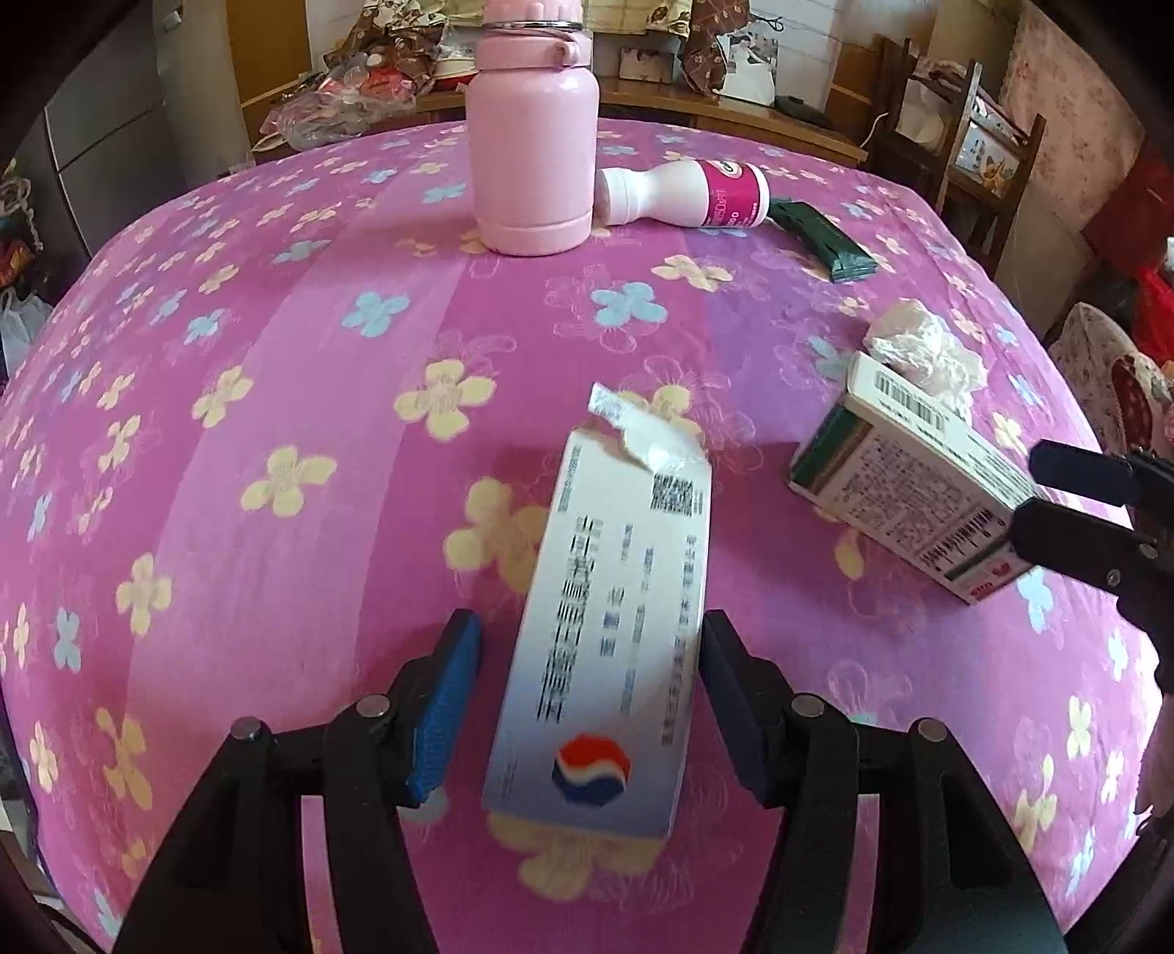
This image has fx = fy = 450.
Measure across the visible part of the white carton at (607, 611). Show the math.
Actual span ≈ 4.5 cm
Opposite edges: (529, 594), (699, 632)
Span in pixels = sqrt((699 - 529)^2 + (632 - 594)^2) = 174 px
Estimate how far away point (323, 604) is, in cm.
12.6
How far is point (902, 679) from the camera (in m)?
0.119
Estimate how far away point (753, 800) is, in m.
0.103
